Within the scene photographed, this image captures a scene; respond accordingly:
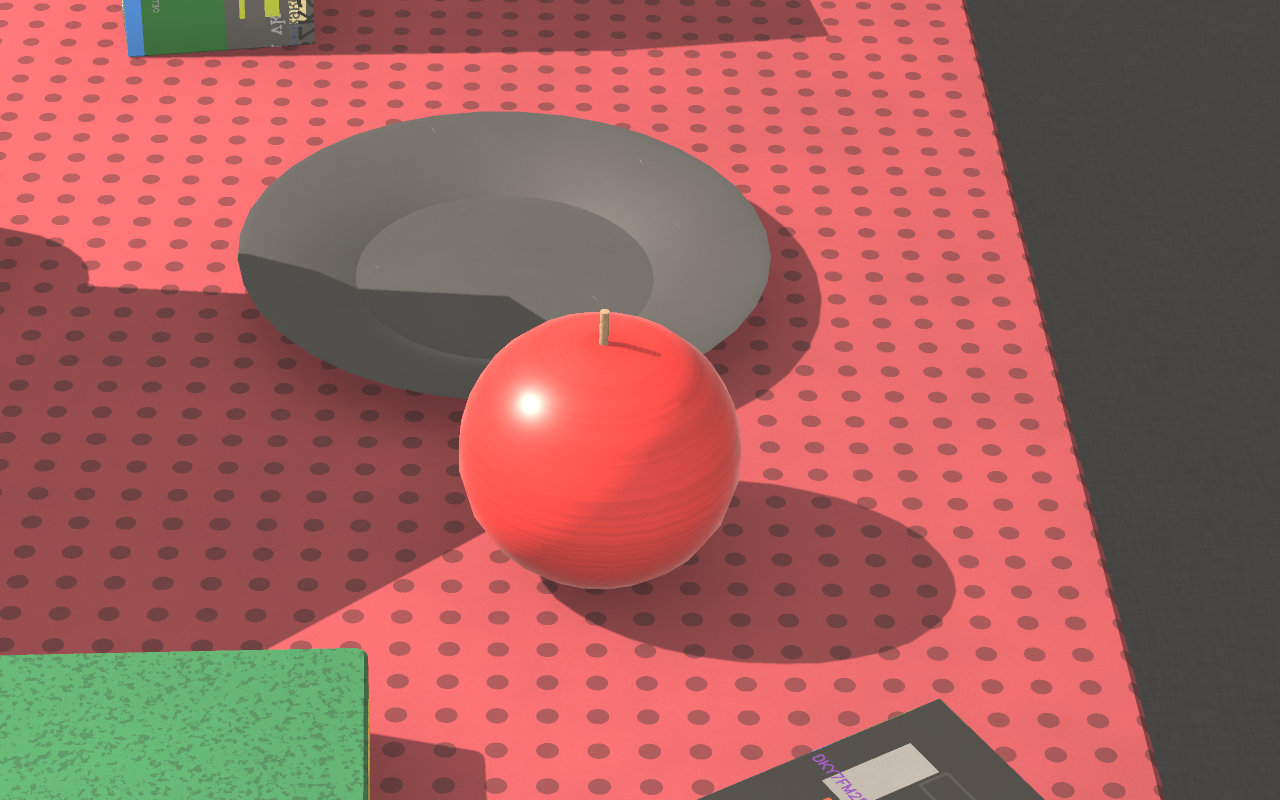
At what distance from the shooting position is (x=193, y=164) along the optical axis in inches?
38.21

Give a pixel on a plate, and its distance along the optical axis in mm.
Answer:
(494, 243), 930 mm

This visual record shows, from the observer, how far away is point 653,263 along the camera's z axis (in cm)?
92.3

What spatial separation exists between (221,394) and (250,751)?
0.629 ft

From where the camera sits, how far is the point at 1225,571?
1900 millimetres

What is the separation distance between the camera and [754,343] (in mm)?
896

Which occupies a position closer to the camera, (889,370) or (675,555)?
(675,555)

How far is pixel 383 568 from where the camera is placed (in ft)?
2.627

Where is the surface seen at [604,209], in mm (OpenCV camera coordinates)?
(-12, -63, 947)

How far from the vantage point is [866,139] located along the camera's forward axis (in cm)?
100.0

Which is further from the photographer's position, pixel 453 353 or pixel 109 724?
pixel 453 353

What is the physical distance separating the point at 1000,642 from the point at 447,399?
188 millimetres

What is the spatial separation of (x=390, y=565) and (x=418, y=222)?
0.172 m

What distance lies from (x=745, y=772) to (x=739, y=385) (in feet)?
0.561

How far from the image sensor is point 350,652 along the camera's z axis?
28.63 inches

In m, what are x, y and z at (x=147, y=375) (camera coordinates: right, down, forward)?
(-0.149, -0.007, 0.871)

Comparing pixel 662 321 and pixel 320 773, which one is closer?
pixel 320 773

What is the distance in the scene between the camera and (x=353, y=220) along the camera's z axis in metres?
0.931
